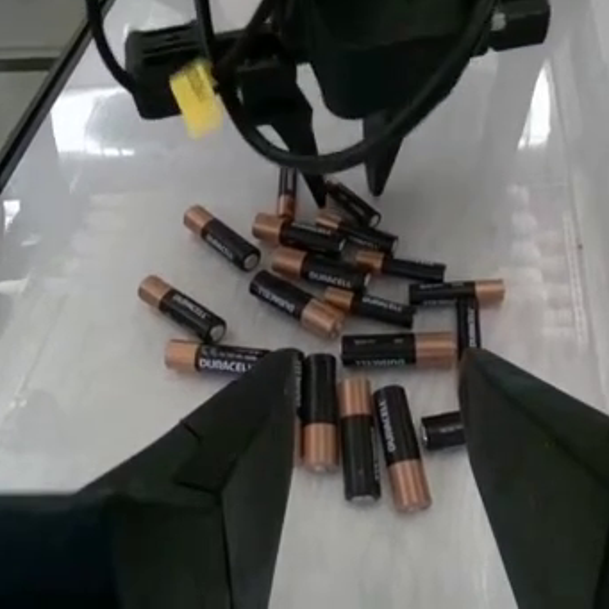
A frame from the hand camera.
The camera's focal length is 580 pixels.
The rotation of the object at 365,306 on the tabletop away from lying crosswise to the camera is 23°.
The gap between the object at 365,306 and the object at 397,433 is 3 centimetres.
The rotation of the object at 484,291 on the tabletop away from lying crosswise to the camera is 1°.
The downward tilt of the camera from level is 57°.
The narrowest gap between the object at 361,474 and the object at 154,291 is 6 centimetres.
